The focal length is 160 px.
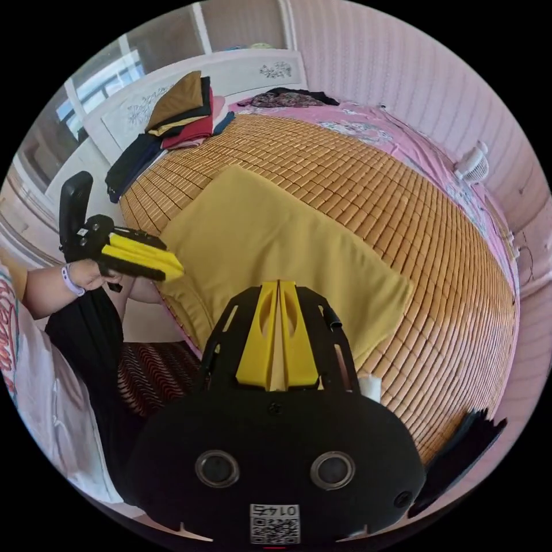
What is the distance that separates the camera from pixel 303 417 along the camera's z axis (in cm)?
4.1

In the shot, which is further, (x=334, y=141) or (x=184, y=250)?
(x=334, y=141)

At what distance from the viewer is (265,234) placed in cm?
30.5

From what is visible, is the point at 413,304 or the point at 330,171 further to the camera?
the point at 330,171

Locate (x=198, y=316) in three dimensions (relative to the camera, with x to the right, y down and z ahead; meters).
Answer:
(-0.137, 0.065, 0.263)

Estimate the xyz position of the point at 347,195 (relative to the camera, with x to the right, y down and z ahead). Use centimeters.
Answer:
(17.6, -20.6, 33.8)

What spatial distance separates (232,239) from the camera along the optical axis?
0.31 metres

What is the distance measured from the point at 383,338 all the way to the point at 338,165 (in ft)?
1.55

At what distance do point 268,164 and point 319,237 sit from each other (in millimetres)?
293

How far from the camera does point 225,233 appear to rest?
0.31 metres

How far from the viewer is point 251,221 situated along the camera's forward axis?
1.044 ft

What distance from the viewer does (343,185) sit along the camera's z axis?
353 mm

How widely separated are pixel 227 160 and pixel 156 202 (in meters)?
0.27

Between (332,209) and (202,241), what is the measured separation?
0.959 feet

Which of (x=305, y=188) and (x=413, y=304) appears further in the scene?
(x=305, y=188)

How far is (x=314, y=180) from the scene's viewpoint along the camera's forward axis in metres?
0.36

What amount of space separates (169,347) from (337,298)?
651 millimetres

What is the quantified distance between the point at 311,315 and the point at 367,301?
0.22 meters

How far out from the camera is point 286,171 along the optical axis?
38.0cm

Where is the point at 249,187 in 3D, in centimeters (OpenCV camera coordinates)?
(-6.3, -22.9, 35.4)

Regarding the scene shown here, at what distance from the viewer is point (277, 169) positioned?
38.4cm
